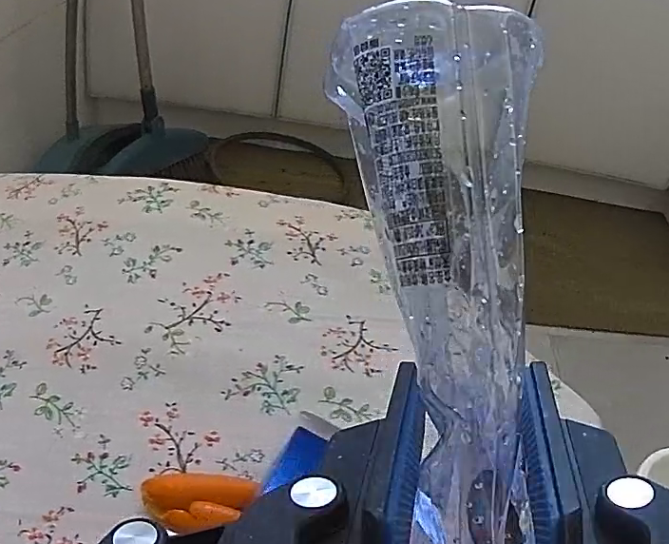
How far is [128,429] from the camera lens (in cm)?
35.1

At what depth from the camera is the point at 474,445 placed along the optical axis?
0.10 m

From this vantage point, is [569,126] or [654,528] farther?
[569,126]

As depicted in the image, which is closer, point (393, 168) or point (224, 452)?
point (393, 168)

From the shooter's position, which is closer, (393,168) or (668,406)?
(393,168)

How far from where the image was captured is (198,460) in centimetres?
34.3

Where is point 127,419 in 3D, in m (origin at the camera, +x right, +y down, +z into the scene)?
(-0.137, 0.094, 0.356)

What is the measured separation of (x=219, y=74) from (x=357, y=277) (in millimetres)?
678

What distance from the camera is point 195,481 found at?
1.008ft

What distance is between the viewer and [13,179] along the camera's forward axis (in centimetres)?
52.6

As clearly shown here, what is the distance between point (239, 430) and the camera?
1.188 feet

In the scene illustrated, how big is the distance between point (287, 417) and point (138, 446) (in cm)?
10.0

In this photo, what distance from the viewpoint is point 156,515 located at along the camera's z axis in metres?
0.30

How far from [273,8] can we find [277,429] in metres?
0.77

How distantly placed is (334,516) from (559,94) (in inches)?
40.80

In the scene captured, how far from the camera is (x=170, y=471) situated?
334 millimetres

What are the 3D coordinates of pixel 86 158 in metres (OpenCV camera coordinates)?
(-0.405, -0.170, 0.870)
